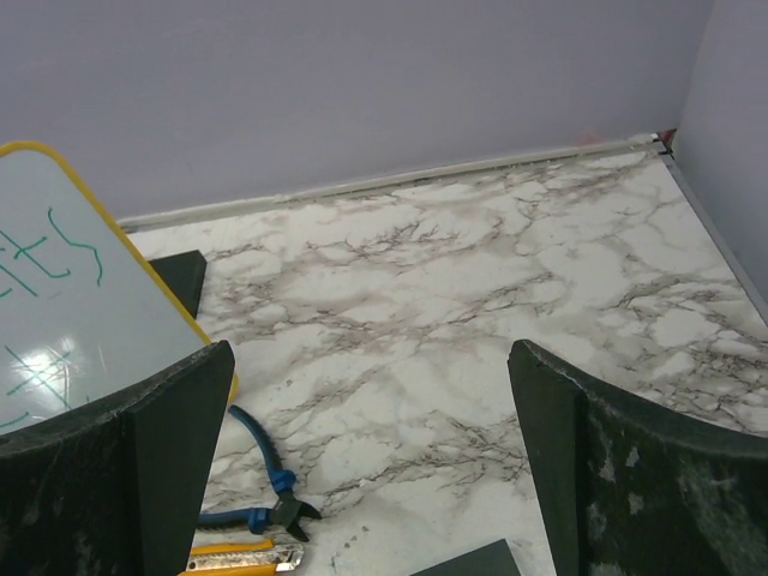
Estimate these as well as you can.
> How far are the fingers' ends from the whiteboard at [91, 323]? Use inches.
about 13.4 in
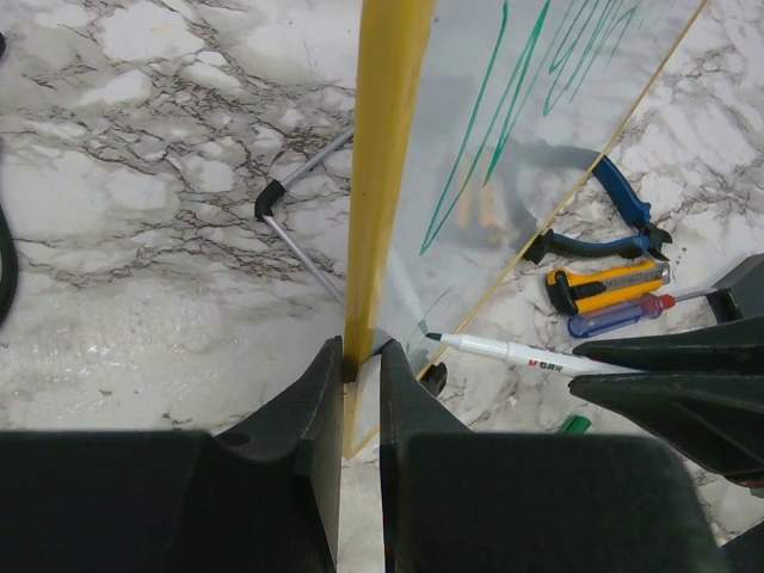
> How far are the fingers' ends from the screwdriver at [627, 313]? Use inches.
about 12.9 in
